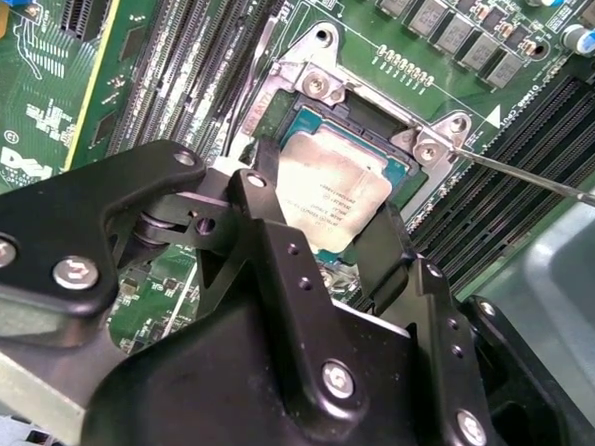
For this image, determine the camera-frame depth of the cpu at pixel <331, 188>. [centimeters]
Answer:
The cpu at pixel <331, 188> sits about 15.0 cm away.
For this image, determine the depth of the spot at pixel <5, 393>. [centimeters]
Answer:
The spot at pixel <5, 393> sits about 6.0 cm away.
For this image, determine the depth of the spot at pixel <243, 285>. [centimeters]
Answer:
The spot at pixel <243, 285> sits about 9.3 cm away.
